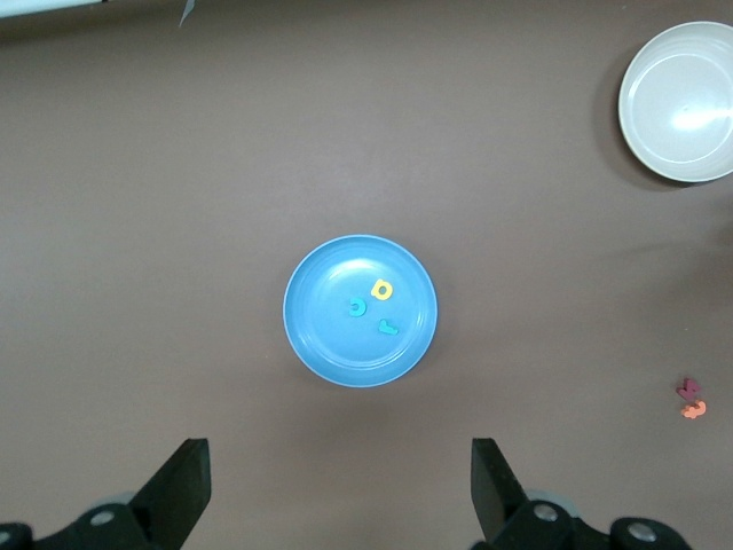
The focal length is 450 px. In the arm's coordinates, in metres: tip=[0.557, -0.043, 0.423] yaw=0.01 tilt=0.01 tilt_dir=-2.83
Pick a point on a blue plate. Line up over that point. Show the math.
Blue plate: pixel (360, 306)
Going straight down, the gripper lands at: (366, 297)
Error right in the picture ~ -0.008 m
Error up in the picture ~ -0.011 m
Picture right, in the arm's axes = (cos(yaw), sin(yaw)) = (cos(0.01), sin(0.01)) = (1.000, 0.010)
Picture up, in the arm's axes = (-sin(yaw), cos(yaw)) = (-0.010, 1.000)
Move = error right * picture right + error up * picture up = -0.008 * (1.000, 0.010) + (-0.011) * (-0.010, 1.000) = (-0.008, -0.011) m
Target = tip + move = (0.557, -0.043) + (-0.008, -0.011) = (0.549, -0.054) m
Distance to move = sqrt((-0.008)**2 + (-0.011)**2) = 0.014 m
Lined up before the move (within 0.02 m)? 0.014 < 0.02, so yes
